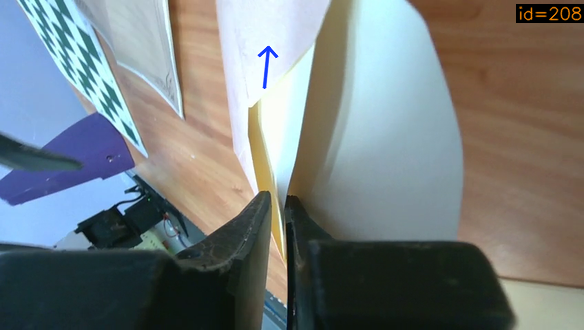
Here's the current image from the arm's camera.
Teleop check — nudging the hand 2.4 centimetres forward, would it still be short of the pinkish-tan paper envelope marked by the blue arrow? Yes.
